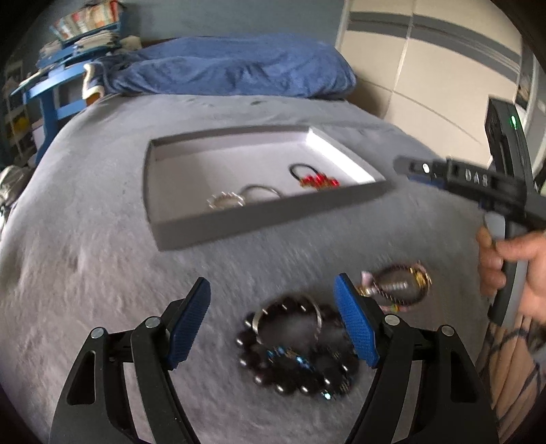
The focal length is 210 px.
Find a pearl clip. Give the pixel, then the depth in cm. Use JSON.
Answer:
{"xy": [398, 285], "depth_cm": 17.4}

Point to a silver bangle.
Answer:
[261, 191]

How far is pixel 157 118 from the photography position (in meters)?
0.43

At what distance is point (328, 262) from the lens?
0.19 metres

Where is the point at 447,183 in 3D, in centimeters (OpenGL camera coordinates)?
(14.5, 3.5, -12.7)

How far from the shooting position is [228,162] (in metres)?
0.29

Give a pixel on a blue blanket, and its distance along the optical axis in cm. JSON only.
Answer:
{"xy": [232, 68], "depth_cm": 76.2}

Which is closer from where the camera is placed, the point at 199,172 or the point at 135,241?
the point at 135,241

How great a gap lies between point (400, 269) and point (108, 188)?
0.37 metres

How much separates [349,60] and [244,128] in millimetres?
1932

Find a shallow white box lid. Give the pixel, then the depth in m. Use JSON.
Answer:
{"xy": [212, 227], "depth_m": 0.174}

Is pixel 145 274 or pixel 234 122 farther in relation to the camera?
pixel 234 122

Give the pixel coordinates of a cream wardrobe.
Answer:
(427, 79)

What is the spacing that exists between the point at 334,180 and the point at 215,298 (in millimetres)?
214

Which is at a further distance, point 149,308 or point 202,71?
point 202,71

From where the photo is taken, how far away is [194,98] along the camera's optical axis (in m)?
0.64

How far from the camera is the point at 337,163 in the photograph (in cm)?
33.8

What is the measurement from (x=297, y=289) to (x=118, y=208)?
215mm

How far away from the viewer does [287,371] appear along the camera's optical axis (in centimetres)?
11.0

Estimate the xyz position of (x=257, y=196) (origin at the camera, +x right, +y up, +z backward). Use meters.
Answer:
(-0.019, 0.035, -0.243)

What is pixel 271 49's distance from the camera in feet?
2.75

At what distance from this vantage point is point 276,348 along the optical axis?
0.12 meters
